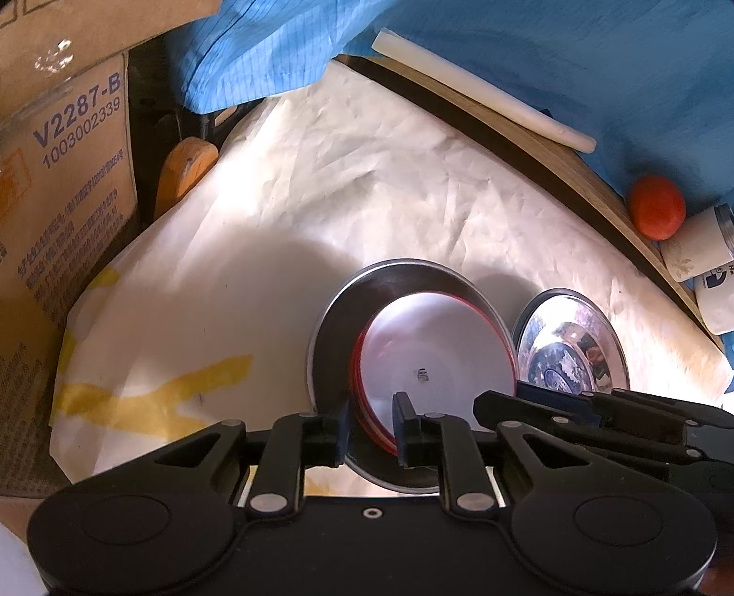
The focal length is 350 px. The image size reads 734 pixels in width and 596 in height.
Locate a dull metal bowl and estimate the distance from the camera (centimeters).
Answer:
(341,313), 16.8 centimeters

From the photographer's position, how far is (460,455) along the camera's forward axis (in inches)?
2.95

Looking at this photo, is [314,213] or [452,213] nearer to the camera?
[314,213]

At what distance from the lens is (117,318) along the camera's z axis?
0.144 metres

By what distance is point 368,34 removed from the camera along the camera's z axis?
221 mm

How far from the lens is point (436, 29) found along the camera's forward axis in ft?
0.754

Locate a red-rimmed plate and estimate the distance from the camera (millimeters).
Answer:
(435, 364), 177 millimeters

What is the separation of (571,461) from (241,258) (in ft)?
0.639

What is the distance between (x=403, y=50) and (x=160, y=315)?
9.98 inches

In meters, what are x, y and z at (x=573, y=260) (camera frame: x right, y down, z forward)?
(0.217, -0.042, 0.326)

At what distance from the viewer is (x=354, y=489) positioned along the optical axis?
177mm

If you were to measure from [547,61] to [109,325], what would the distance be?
15.11 inches

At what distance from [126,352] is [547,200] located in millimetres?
376

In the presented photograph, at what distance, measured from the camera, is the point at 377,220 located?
0.253 metres

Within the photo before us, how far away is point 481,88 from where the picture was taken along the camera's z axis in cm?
24.3

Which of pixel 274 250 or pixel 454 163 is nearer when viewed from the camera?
pixel 274 250

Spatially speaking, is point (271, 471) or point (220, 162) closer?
point (271, 471)

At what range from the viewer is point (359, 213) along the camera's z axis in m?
0.249

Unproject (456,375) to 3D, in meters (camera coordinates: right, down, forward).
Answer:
(0.046, 0.040, 0.175)
